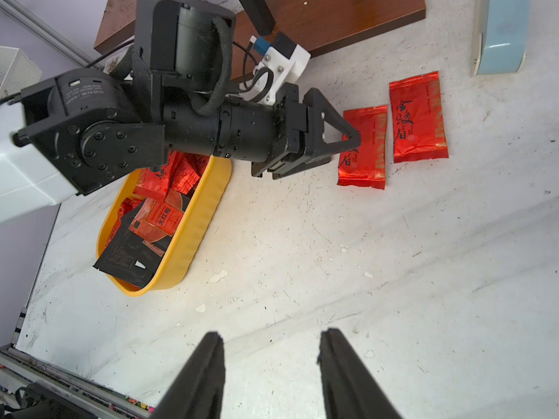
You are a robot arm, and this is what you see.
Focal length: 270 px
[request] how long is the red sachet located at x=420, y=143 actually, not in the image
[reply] About 103 millimetres.
